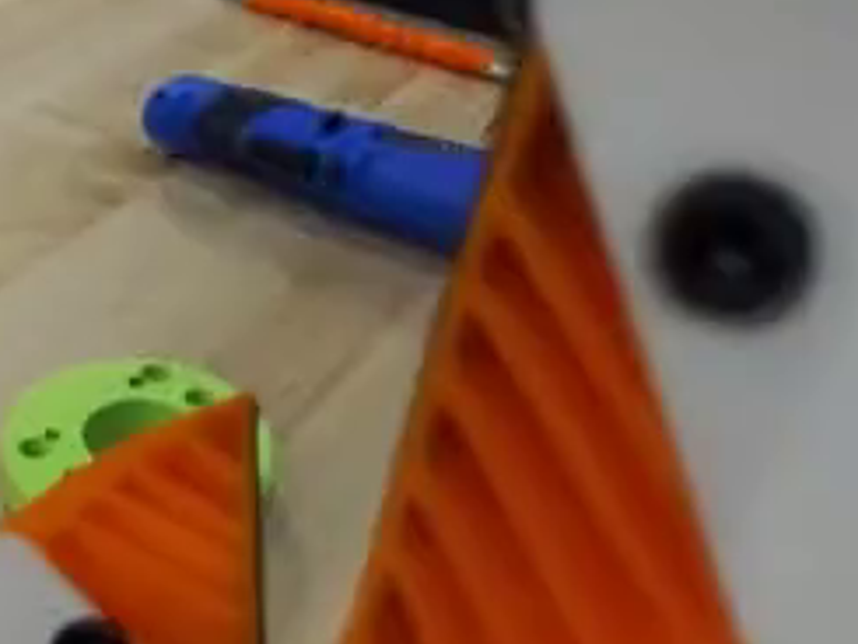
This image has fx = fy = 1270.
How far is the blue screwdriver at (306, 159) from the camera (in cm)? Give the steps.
Real size ~ 4.4 cm
Edge pixels: (294, 200), (323, 106)
Size in pixels = sqrt((323 - 294)**2 + (200 - 106)**2) = 98 px
Depth = focal length * real size / size in pixels = 1270 * 4.4 / 98 = 57.0 cm
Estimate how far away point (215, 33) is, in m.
0.744
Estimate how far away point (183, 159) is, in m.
0.608
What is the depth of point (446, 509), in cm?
12.2
